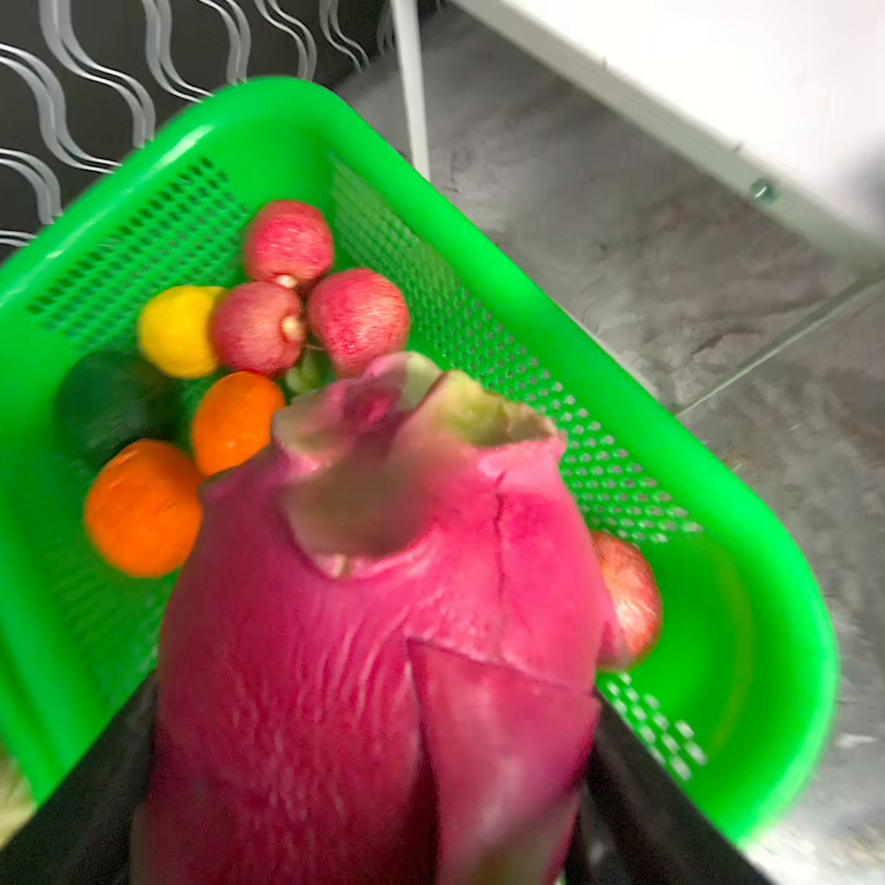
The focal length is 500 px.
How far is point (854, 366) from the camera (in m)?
0.271
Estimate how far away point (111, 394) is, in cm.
28.0
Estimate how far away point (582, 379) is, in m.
0.201
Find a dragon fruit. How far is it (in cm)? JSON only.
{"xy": [364, 636], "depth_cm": 6.7}
